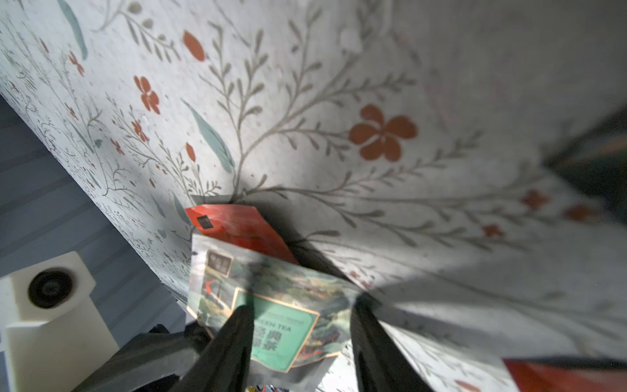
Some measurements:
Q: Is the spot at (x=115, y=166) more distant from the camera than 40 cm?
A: no
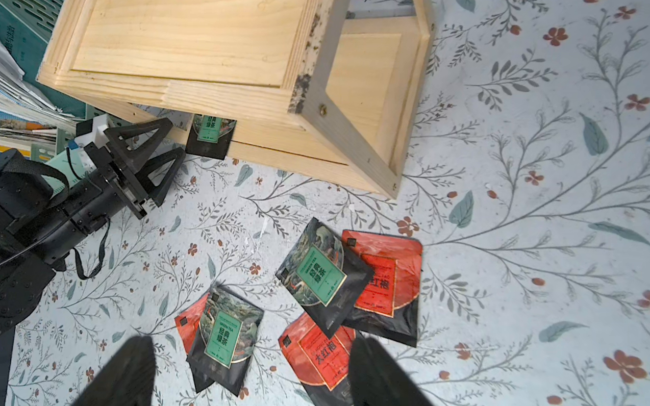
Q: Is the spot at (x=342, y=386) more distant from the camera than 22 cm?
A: yes
